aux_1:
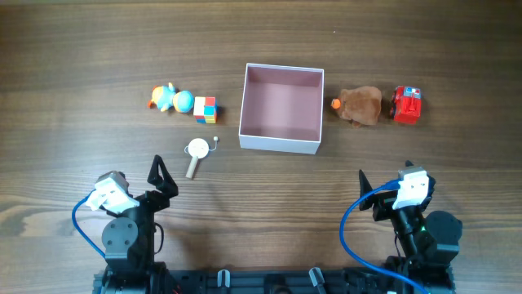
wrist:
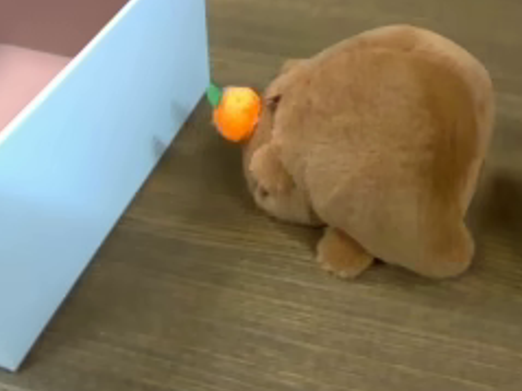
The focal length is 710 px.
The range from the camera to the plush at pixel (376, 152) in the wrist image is 10 inches.
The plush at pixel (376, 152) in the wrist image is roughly 4 inches across.
